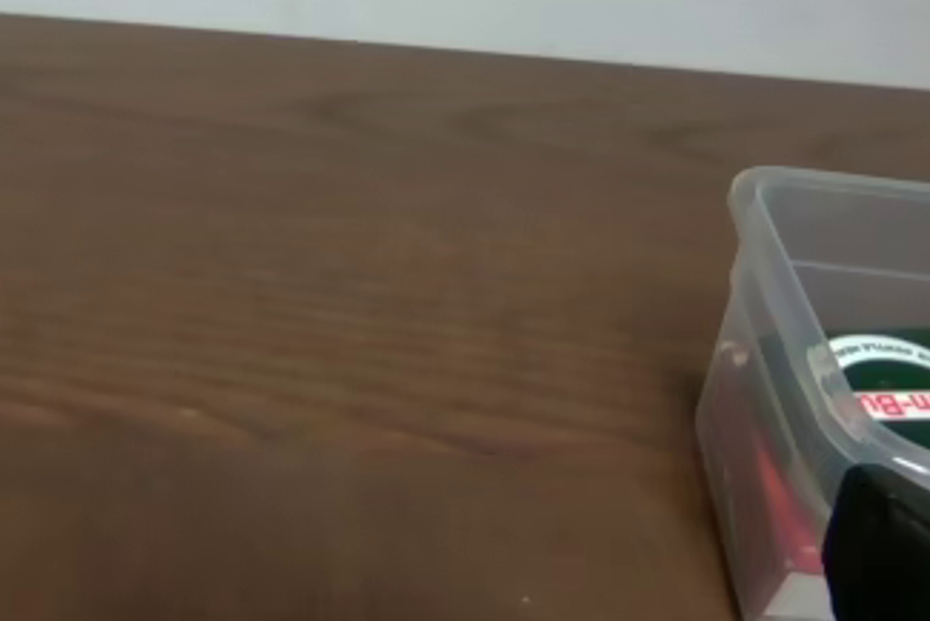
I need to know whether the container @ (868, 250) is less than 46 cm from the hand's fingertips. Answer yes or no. yes
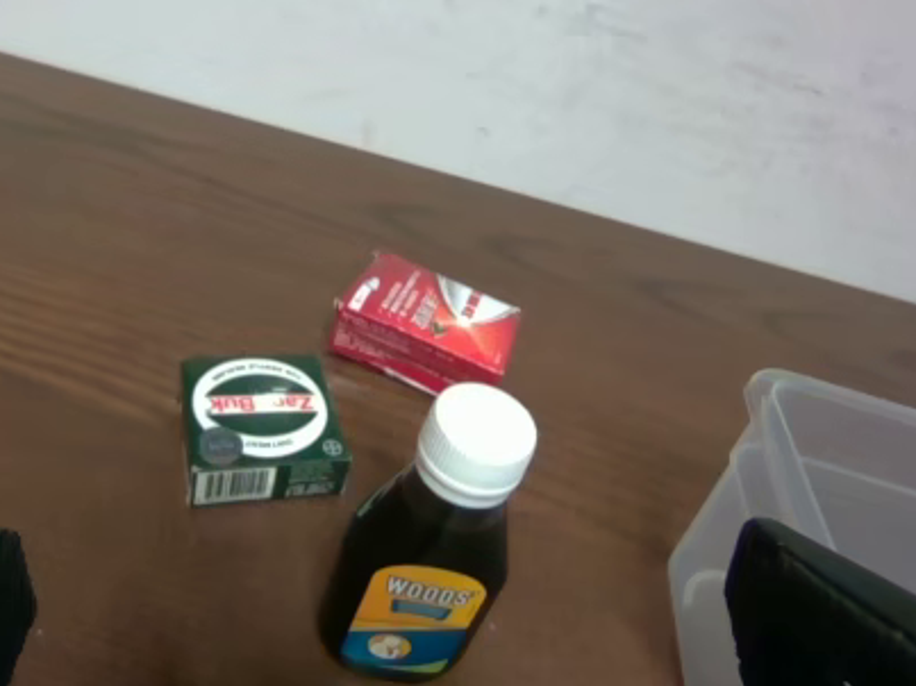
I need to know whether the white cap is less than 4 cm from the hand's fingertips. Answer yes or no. no
